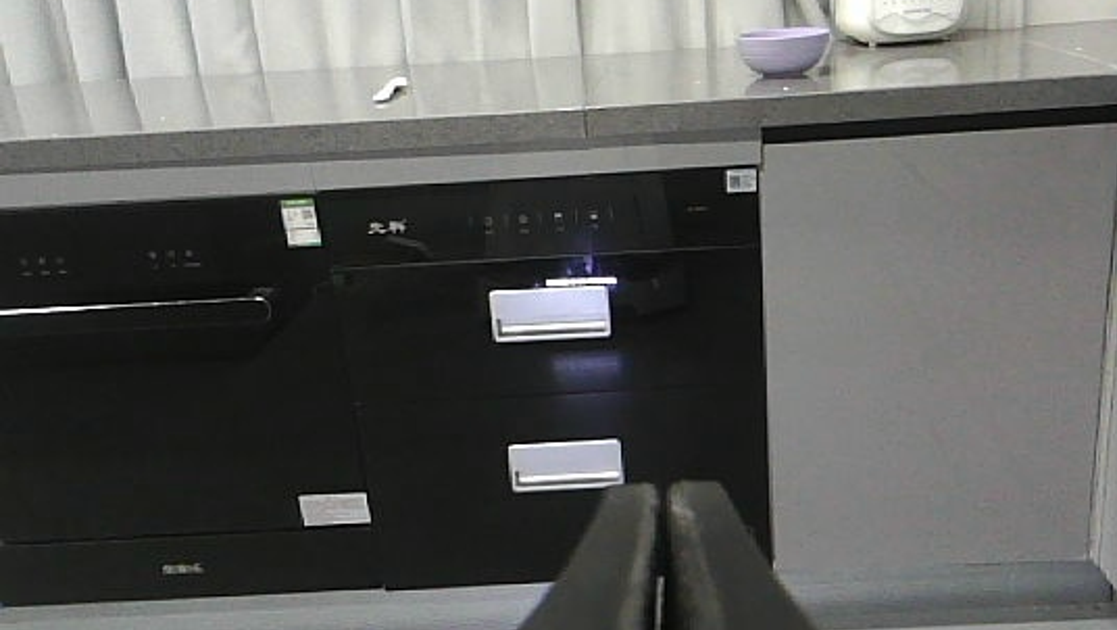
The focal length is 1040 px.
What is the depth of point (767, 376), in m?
1.472
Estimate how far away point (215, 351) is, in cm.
142.5
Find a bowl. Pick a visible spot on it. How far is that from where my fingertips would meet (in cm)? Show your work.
Where the fingertips would meet: pixel (667, 561), depth ≈ 12.0 cm
Bowl: pixel (772, 51), depth ≈ 143.0 cm
Forward = object depth - fingertip depth = 143.0 - 12.0 = 131.0 cm
Right of the fingertips ≈ 14.4 cm
Down from the fingertips ≈ -37.2 cm
Straight-line distance = √(forward² + right² + down²) = √(131.0² + 14.4² + (-37.2)²) = 136.9 cm
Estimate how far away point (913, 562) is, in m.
1.581
